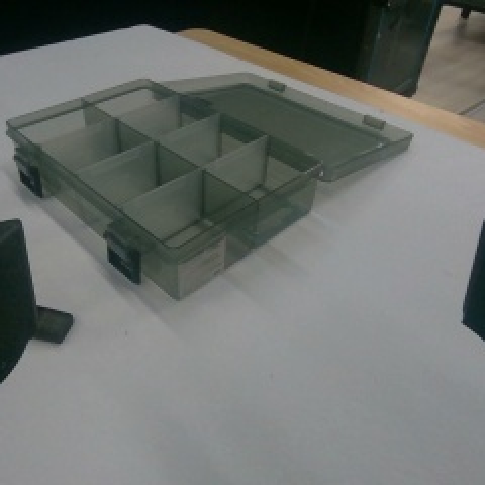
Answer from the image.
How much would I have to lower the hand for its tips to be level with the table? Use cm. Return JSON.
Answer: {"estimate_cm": 11.0}
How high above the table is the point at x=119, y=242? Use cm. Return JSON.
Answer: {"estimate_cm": 2.8}
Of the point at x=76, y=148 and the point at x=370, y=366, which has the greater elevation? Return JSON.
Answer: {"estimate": "point at x=76, y=148"}
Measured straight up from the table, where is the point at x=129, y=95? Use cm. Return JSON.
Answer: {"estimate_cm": 3.4}
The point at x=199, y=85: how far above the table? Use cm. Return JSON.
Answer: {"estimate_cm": 1.8}
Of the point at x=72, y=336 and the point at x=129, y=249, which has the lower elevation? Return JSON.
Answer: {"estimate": "point at x=72, y=336"}
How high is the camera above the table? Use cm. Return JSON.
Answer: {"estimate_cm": 18.9}
